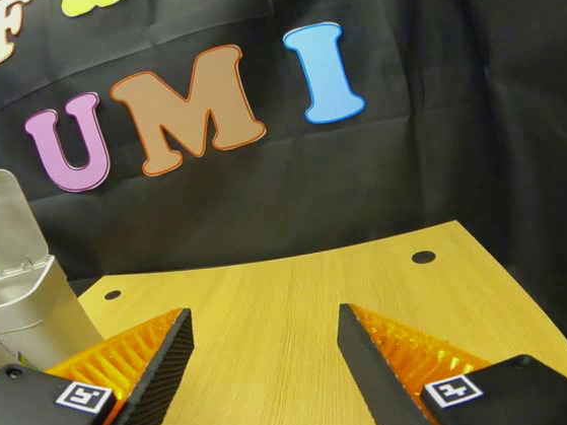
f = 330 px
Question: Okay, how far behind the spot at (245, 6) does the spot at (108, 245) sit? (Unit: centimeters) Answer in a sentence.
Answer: The front-to-back separation from the spot at (245, 6) back to the spot at (108, 245) is 26.4 cm.

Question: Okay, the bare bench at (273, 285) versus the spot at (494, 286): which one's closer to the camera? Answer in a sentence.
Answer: For the bare bench at (273, 285) versus the spot at (494, 286), closer to the camera is the spot at (494, 286).

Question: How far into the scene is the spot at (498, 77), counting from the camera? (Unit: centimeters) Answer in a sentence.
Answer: Seen from the camera, the spot at (498, 77) lies at a depth of 70.3 cm.

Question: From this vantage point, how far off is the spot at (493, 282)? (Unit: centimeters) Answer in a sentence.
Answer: Seen from the camera, the spot at (493, 282) lies at a depth of 54.9 cm.

